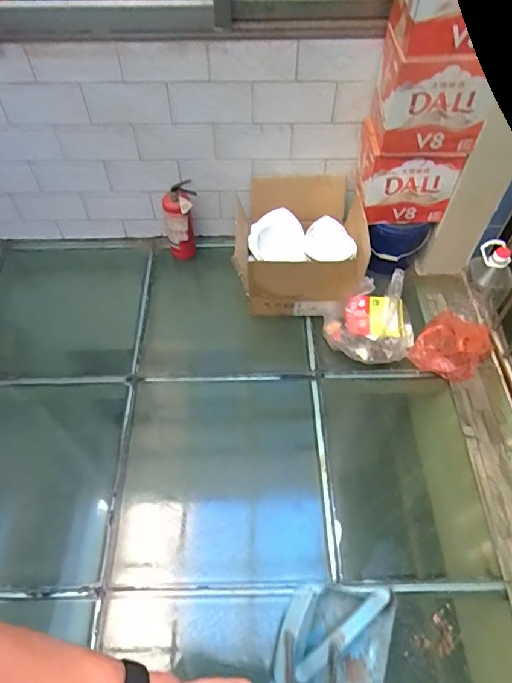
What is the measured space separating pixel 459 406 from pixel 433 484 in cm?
70.2

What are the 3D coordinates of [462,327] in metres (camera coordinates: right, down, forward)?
(0.679, -0.047, 1.517)

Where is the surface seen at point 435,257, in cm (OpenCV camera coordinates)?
(74.1, -34.5, 189.9)

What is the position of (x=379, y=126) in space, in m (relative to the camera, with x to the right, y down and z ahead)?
(0.411, -0.715, 1.535)

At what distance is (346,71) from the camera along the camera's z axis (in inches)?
61.21

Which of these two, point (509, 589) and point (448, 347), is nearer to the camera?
point (509, 589)

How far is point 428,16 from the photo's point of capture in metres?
1.203

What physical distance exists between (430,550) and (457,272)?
1112 mm

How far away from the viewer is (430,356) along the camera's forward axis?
1.639 meters

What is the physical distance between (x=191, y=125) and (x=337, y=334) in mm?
928

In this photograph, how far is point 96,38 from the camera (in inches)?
53.94

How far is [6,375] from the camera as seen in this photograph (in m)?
1.760

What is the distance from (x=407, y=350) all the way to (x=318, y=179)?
76.7cm

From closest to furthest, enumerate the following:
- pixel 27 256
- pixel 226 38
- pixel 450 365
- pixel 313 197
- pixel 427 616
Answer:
1. pixel 427 616
2. pixel 226 38
3. pixel 450 365
4. pixel 313 197
5. pixel 27 256

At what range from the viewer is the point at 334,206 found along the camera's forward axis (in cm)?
191.6

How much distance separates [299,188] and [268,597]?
147.7 cm

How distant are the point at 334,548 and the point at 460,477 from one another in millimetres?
1014

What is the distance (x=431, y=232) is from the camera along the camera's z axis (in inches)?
71.14

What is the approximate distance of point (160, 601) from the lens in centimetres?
129.1

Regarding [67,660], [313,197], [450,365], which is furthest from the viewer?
[313,197]

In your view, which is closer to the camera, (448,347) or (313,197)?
(448,347)

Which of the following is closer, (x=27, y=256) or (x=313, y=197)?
(x=313, y=197)

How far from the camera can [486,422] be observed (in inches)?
62.57
